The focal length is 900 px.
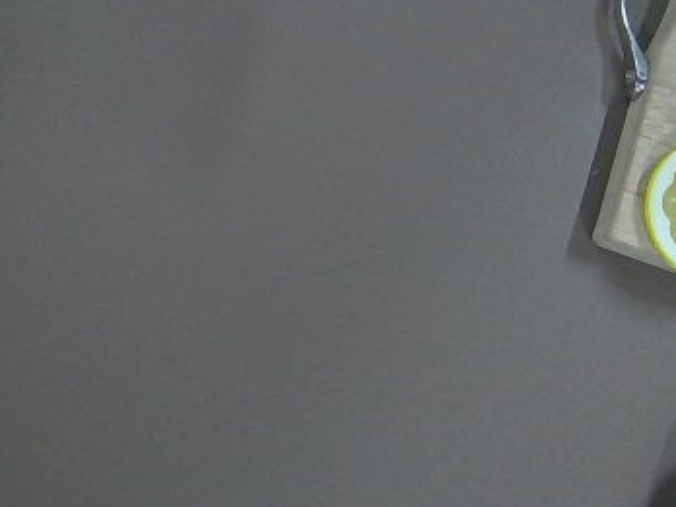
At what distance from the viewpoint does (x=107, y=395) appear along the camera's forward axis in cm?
33.3

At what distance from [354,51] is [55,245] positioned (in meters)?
0.140

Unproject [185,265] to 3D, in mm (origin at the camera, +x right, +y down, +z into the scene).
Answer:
(-58, 4, 342)

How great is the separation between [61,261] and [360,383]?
0.123 meters

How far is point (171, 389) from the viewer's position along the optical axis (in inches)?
13.26

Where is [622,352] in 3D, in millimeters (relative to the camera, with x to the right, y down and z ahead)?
(110, 38, 363)

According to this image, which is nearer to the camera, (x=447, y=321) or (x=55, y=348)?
(x=55, y=348)

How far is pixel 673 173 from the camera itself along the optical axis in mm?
350

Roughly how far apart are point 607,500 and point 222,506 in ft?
0.481

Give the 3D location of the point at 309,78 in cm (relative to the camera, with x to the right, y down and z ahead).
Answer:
(-1.1, -6.9, 35.6)

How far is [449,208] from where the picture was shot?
359mm

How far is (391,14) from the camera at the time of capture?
0.364 m

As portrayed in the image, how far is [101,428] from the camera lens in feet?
1.088

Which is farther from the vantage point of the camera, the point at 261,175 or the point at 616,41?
the point at 616,41

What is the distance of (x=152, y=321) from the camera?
13.31 inches

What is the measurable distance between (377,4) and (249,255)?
114 millimetres

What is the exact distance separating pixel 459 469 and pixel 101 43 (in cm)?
21.4

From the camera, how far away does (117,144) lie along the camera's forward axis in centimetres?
34.2

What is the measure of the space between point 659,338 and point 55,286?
0.771 ft

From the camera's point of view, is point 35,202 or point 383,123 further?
point 383,123

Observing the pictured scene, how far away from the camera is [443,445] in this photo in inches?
13.77
